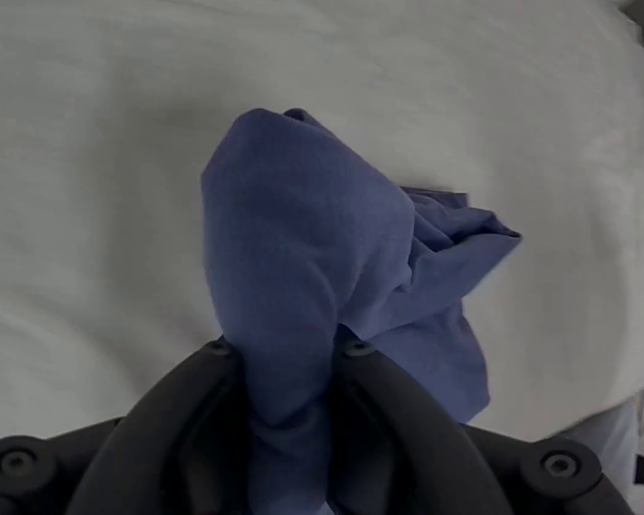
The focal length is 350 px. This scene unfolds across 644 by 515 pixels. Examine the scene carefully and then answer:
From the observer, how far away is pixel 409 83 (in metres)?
0.258

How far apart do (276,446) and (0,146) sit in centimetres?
22.3

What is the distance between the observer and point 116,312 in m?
0.170

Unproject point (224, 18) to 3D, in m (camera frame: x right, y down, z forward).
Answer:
(-0.070, -0.172, 0.203)

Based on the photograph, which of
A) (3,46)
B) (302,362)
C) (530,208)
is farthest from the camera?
(530,208)

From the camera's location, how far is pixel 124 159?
175mm

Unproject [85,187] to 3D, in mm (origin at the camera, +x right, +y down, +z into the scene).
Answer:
(-136, -34, 166)

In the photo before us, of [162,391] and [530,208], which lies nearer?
[162,391]

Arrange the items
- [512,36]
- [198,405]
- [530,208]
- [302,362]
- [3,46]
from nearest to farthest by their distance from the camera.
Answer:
1. [198,405]
2. [302,362]
3. [3,46]
4. [530,208]
5. [512,36]

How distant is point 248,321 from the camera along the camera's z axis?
10.0cm

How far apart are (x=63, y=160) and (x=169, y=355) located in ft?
0.426

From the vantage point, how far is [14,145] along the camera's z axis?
0.147m

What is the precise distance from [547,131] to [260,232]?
1.273ft

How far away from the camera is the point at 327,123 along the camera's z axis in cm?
22.6

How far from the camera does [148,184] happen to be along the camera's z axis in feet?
0.591

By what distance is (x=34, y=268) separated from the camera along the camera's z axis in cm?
15.2

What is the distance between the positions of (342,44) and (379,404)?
25.6cm

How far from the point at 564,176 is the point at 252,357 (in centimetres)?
39.9

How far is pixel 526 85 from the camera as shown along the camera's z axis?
329mm

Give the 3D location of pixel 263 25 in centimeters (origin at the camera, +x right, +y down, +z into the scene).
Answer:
(-4.2, -17.0, 21.4)

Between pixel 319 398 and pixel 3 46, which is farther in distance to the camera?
pixel 3 46

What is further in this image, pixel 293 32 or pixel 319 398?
pixel 293 32
